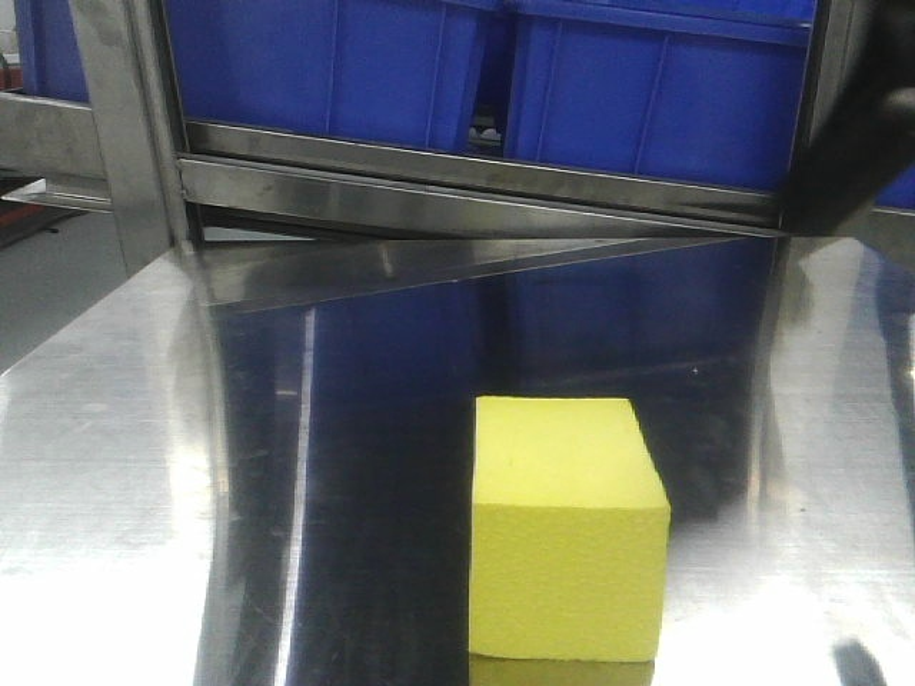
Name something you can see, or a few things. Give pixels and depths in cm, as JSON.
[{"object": "blue bin", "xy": [53, 60], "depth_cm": 70.8}]
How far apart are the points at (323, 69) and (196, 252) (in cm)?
21.8
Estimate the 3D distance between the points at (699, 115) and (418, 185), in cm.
28.5
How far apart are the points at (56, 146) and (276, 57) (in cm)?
23.0
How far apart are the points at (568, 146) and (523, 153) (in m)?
0.045
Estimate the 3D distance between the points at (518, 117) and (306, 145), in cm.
21.2
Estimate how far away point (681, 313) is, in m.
0.765
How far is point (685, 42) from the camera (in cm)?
66.1
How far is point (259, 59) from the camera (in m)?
0.687
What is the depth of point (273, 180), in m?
0.649
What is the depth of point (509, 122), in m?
0.720
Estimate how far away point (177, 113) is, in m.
0.660
